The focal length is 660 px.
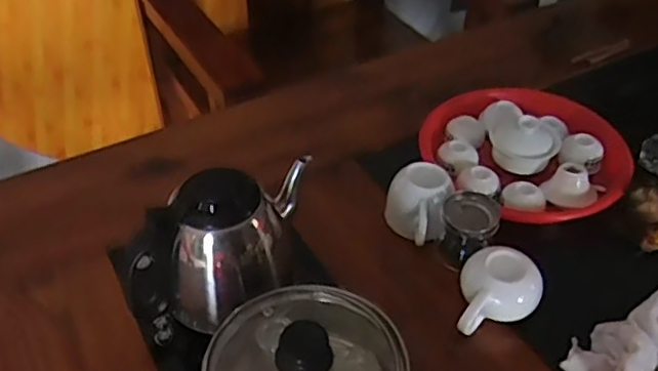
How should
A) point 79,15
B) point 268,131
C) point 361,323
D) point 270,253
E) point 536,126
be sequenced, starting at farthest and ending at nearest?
point 79,15 > point 268,131 > point 536,126 > point 270,253 > point 361,323

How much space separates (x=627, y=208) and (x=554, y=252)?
9.6 cm

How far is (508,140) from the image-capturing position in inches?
31.17

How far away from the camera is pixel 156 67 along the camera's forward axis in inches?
62.37

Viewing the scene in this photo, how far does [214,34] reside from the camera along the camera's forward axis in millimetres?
1209

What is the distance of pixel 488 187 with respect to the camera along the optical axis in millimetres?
780

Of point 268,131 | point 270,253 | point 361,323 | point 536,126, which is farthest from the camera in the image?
point 268,131

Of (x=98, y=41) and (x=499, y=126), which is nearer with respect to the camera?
(x=499, y=126)

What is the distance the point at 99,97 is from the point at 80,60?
0.105 metres

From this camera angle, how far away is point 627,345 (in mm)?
580

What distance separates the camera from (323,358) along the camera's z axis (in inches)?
19.79

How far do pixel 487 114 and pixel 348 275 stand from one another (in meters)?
0.313

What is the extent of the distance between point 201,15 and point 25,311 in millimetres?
765

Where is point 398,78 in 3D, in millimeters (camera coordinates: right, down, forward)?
(110, -171, 1047)

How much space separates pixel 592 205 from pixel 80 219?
0.594 m

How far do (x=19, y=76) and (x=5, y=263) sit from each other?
102.8 centimetres

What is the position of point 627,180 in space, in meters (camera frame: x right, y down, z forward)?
(0.362, -0.006, 0.796)

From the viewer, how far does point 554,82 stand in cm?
105.9

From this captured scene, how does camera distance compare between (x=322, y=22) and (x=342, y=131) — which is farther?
(x=322, y=22)

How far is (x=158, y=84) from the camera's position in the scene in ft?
5.310

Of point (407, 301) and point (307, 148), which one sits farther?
point (307, 148)

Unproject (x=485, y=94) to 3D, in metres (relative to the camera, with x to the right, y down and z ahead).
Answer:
(0.215, -0.125, 0.903)

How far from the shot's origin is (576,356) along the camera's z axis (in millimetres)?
597
